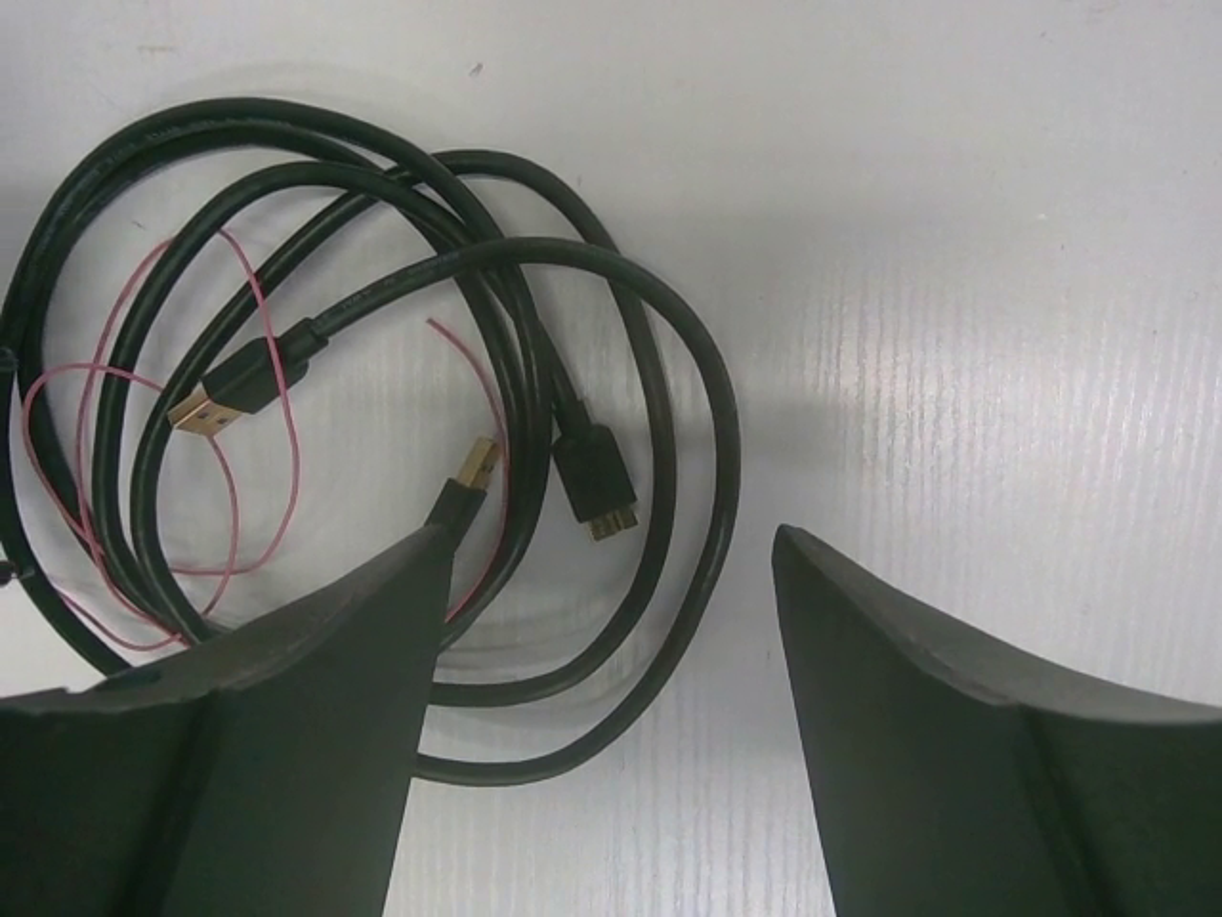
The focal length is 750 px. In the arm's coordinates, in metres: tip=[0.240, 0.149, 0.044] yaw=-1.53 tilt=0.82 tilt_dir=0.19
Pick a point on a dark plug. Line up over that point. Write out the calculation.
Dark plug: pixel (596, 478)
Spot straight below the gripper: (629, 531)
Offset right in the picture ≈ -0.007 m
Offset up in the picture ≈ 0.013 m
Picture right, in the arm's axes = (cos(yaw), sin(yaw)) = (cos(-1.53), sin(-1.53)) = (0.041, -0.999)
Picture up, in the arm's axes = (-sin(yaw), cos(yaw)) = (0.999, 0.041)
Move = offset right * picture right + offset up * picture up = -0.007 * (0.041, -0.999) + 0.013 * (0.999, 0.041) = (0.013, 0.008) m
Goal = tip + move = (0.240, 0.149) + (0.013, 0.008) = (0.253, 0.157) m
Distance to move = sqrt(0.013^2 + 0.008^2) = 0.015 m
Lined up before the move (within 0.02 m)? 0.015 < 0.02, so yes
